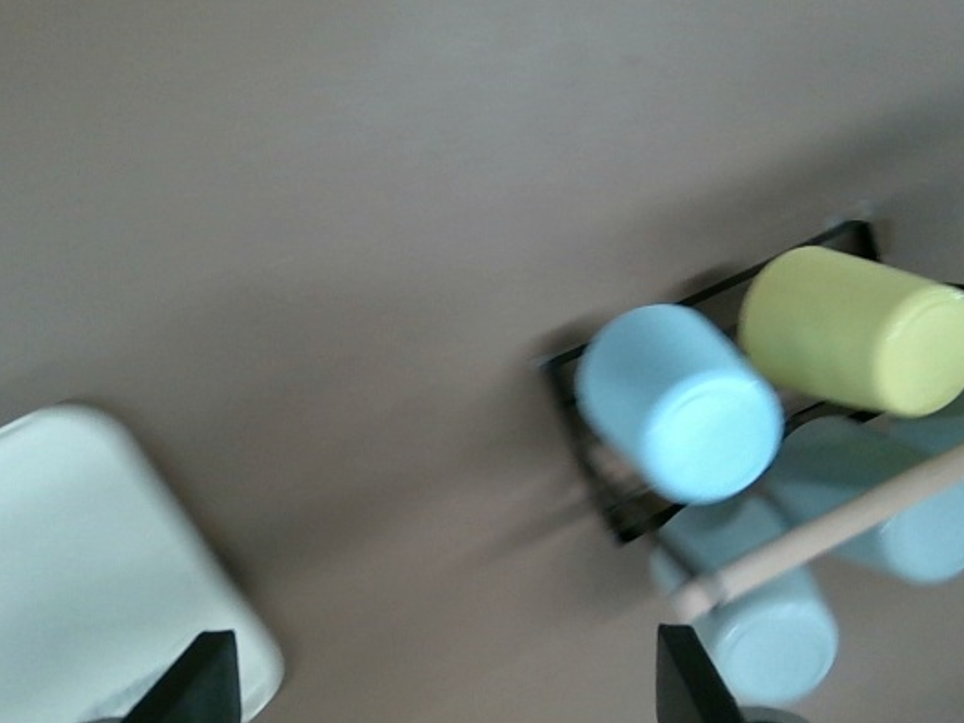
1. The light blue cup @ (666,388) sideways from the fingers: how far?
right 8 cm
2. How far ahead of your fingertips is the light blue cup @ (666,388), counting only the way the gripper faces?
13 cm
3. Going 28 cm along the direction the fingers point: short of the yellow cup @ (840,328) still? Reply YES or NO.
NO
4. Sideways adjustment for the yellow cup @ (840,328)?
right 16 cm
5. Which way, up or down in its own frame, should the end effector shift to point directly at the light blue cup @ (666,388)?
up
